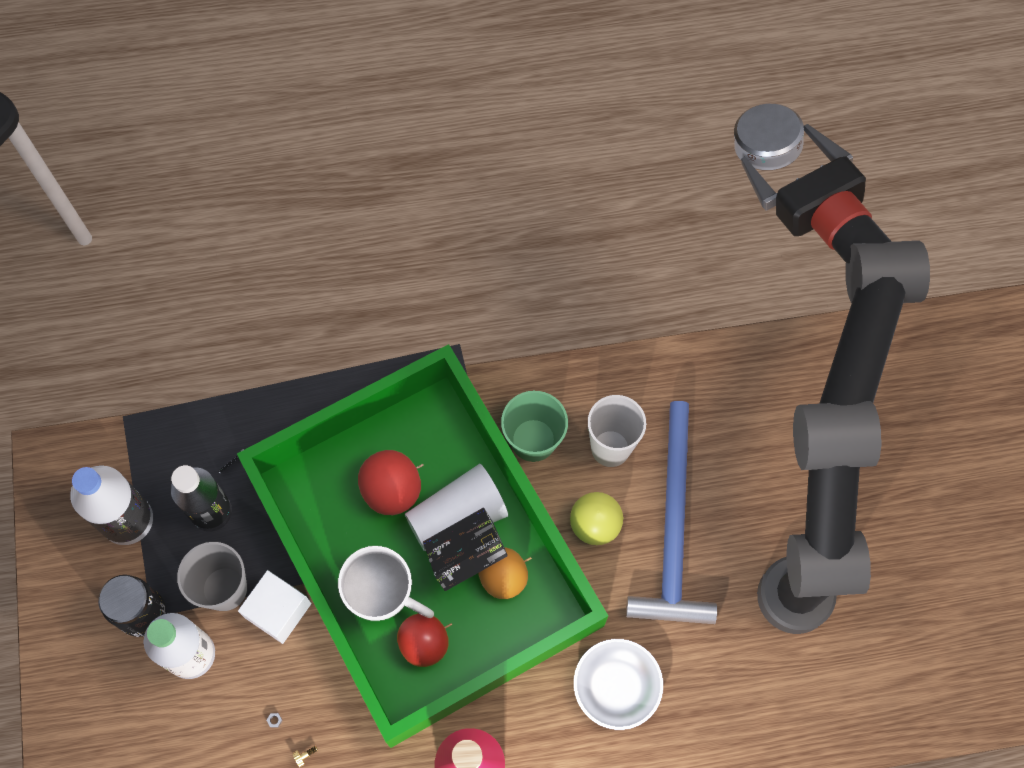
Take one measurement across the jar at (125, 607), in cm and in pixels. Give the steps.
Physical size ~ 5.9 cm
Edges: (111, 623), (147, 585)
Size in pixels = sqrt((147 - 111)**2 + (623 - 585)**2) = 52 px
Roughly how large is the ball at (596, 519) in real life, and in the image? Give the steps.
Physical size ~ 6.4 cm
Edges: (596, 492), (596, 544)
Size in pixels = 544 - 492 = 52 px
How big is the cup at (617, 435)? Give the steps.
Physical size ~ 9.1 cm
Edges: (617, 395), (617, 465)
Size in pixels = 465 - 395 = 70 px
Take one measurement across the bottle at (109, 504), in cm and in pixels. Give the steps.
Physical size ~ 6.3 cm
Edges: (91, 523), (130, 484)
Size in pixels = sqrt((130 - 91)**2 + (523 - 484)**2) = 55 px
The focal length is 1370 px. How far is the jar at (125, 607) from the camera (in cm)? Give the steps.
Distance from the camera = focal length * physical size / size in pixels = 1370 * 5.9 / 52 = 155.4 cm
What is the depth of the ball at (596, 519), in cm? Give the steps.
Distance from the camera = focal length * physical size / size in pixels = 1370 * 6.4 / 52 = 168.6 cm
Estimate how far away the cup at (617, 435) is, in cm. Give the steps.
Distance from the camera = focal length * physical size / size in pixels = 1370 * 9.1 / 70 = 178.1 cm
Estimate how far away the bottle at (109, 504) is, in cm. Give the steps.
Distance from the camera = focal length * physical size / size in pixels = 1370 * 6.3 / 55 = 156.9 cm
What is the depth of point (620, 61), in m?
2.803
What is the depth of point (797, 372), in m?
1.824
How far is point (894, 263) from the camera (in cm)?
154.2
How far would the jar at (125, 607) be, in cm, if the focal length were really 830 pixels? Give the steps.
Distance from the camera = focal length * physical size / size in pixels = 830 * 5.9 / 52 = 94.2 cm
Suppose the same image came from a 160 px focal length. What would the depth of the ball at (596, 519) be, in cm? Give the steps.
Distance from the camera = focal length * physical size / size in pixels = 160 * 6.4 / 52 = 19.7 cm
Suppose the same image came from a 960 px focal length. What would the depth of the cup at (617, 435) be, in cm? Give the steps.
Distance from the camera = focal length * physical size / size in pixels = 960 * 9.1 / 70 = 124.8 cm
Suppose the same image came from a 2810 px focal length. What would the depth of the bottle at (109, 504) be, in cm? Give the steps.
Distance from the camera = focal length * physical size / size in pixels = 2810 * 6.3 / 55 = 321.9 cm
